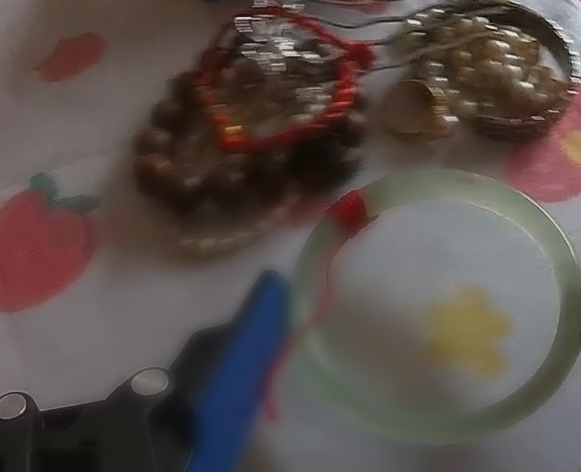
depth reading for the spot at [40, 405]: 0.137 m
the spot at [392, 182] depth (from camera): 0.141 m
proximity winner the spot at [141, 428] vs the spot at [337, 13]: The spot at [141, 428]
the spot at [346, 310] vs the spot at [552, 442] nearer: The spot at [552, 442]
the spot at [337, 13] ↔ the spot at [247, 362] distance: 0.171 m
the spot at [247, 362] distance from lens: 0.095 m
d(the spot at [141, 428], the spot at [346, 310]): 0.080 m
